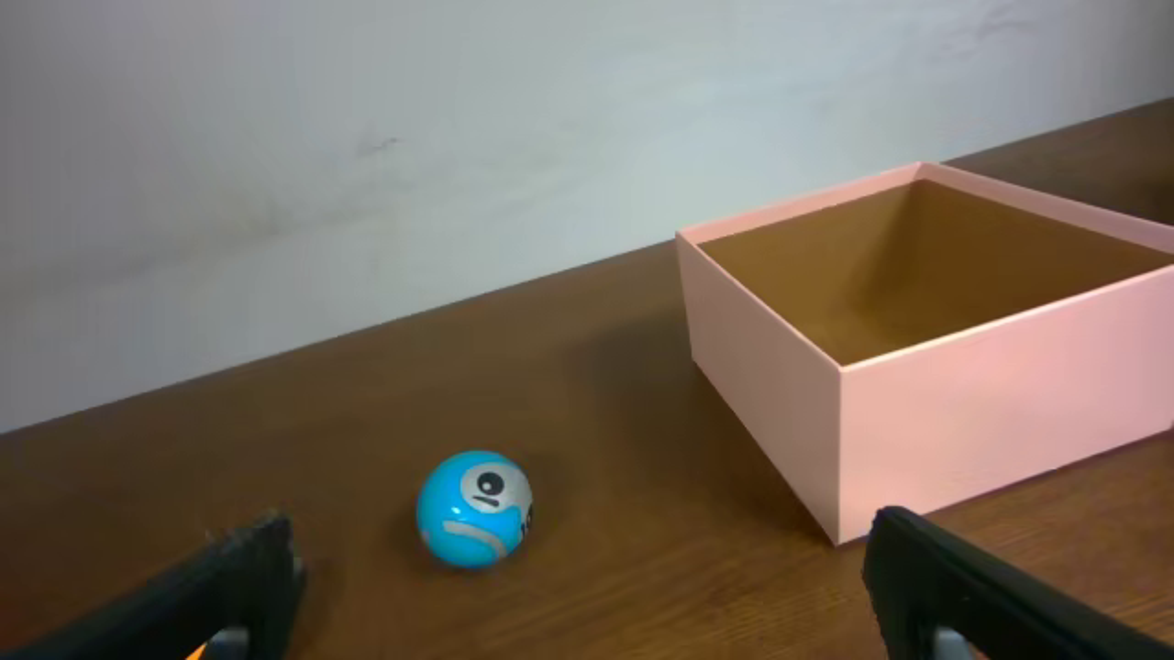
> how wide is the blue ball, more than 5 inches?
Nope
